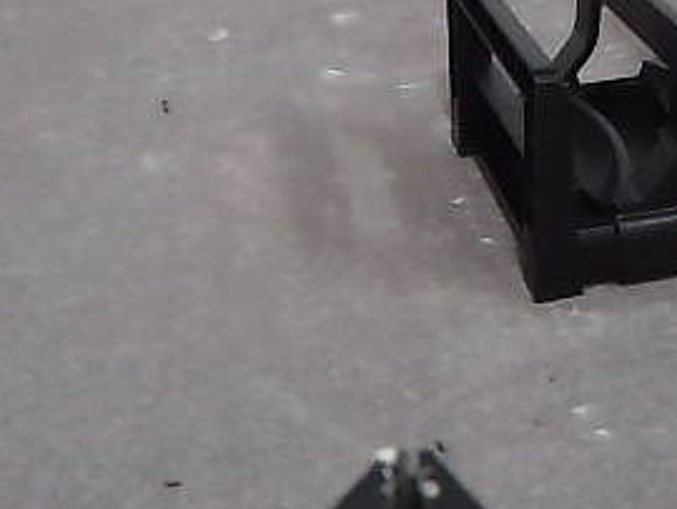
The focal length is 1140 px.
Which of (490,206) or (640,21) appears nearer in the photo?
(640,21)

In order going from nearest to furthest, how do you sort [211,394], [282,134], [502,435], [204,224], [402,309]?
[502,435]
[211,394]
[402,309]
[204,224]
[282,134]

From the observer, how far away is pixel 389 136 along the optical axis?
468mm

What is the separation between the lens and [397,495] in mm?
116

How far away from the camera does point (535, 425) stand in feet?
1.022

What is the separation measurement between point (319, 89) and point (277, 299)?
0.541 ft

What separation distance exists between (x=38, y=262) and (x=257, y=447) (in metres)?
0.134

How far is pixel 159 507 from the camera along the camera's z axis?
0.980 feet

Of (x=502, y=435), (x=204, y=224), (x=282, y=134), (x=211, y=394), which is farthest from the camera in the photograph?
(x=282, y=134)

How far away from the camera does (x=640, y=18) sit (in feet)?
1.233

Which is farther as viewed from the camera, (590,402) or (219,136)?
(219,136)

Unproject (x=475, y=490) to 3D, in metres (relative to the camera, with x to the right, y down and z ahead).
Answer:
(0.035, 0.061, 0.293)

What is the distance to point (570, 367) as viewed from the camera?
0.331 m

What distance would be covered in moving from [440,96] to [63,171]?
0.531 ft

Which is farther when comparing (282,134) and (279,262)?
(282,134)

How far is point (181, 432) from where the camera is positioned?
1.060ft

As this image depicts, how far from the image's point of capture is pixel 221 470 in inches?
12.15

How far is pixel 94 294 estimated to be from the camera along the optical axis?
387mm

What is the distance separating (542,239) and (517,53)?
0.058m

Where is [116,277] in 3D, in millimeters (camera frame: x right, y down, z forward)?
(-76, 8, 395)

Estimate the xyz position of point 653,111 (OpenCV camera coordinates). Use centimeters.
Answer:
(12.2, -5.6, 43.6)

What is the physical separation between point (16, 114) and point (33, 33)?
98 millimetres

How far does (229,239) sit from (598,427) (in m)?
0.159
